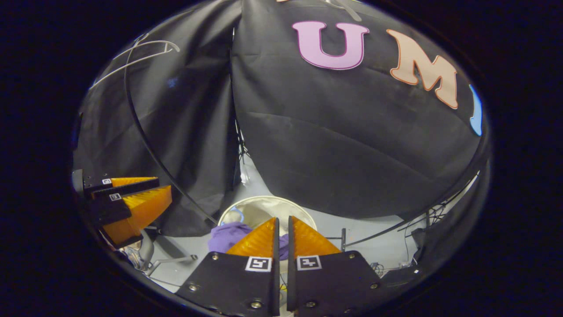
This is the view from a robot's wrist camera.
Which is nearest the camera out of the point at (322, 223) and the point at (400, 180)? the point at (400, 180)
How much more depth does the point at (367, 226) have than the point at (395, 163)? No need to be exact. Write numbers in words. thirty-two centimetres
What is the depth value of the point at (189, 92)? No need to be exact. Write numbers in words. forty-three centimetres
Depth check: is the point at (180, 157) in front of the point at (341, 120) from the camera's point of view? (yes/no) no
Judging from the image, how far is the point at (189, 92) from the point at (367, 226)? No need to be exact. Write numbers in words. one hundred thirty-six centimetres
